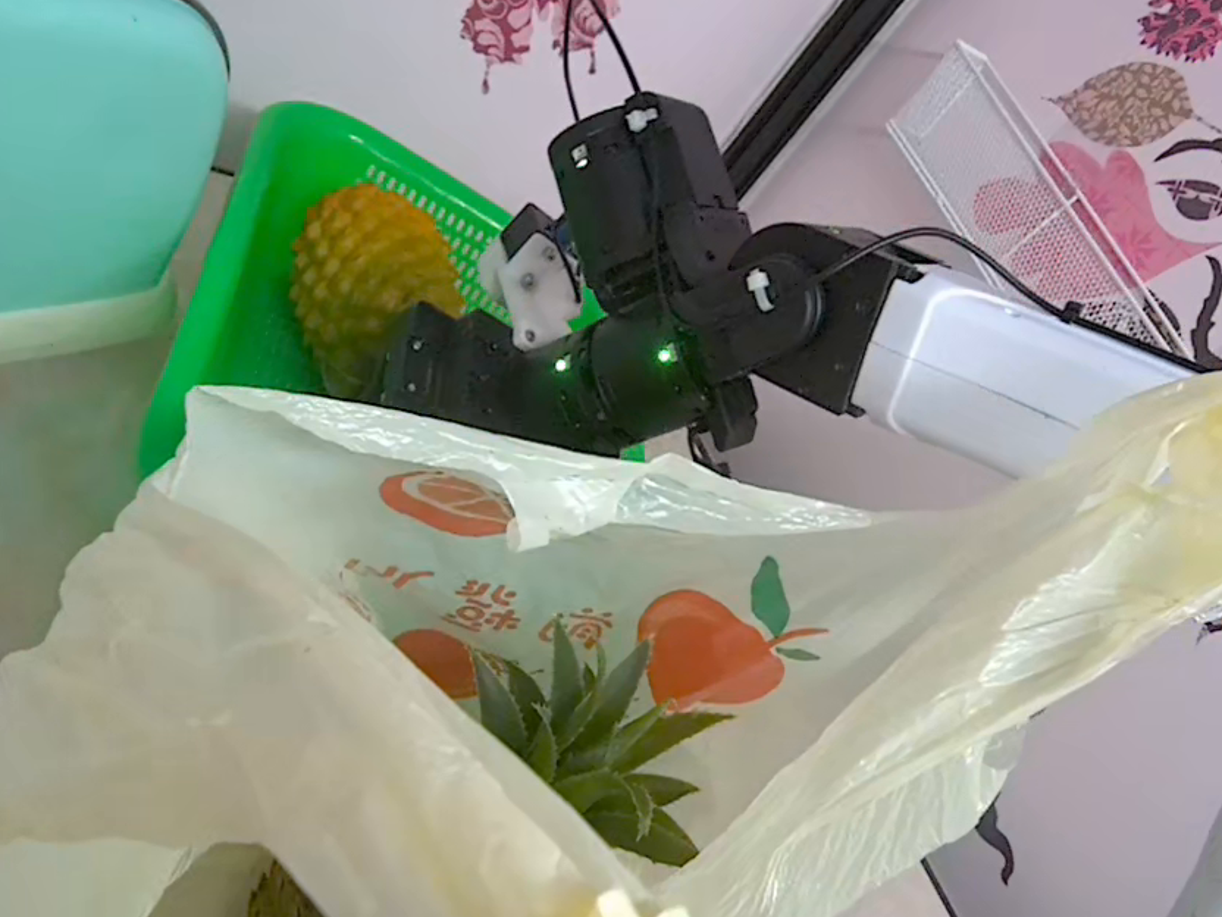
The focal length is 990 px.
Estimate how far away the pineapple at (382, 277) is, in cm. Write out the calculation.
Real size ≈ 9.6 cm
Edges: (297, 316), (446, 248)
Size in pixels = sqrt((446 - 297)^2 + (316 - 248)^2) = 164 px
Distance = focal length * real size / size in pixels = 990 * 9.6 / 164 = 58.0 cm
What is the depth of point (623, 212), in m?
0.417
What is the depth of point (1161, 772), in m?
0.724
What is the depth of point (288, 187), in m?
0.603
